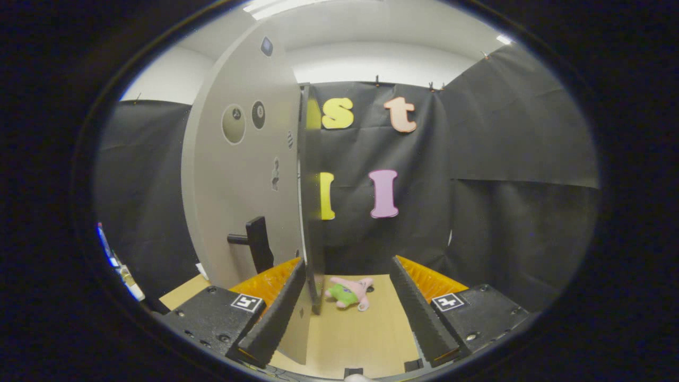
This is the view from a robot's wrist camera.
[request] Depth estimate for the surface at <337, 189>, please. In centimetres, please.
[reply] 94 centimetres
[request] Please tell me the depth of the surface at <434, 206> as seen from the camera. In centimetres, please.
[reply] 89 centimetres
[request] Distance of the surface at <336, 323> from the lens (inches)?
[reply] 20 inches
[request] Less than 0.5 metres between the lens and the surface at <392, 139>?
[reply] no
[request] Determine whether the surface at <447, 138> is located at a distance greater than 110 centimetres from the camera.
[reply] no
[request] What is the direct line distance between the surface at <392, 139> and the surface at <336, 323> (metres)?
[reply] 1.04 metres
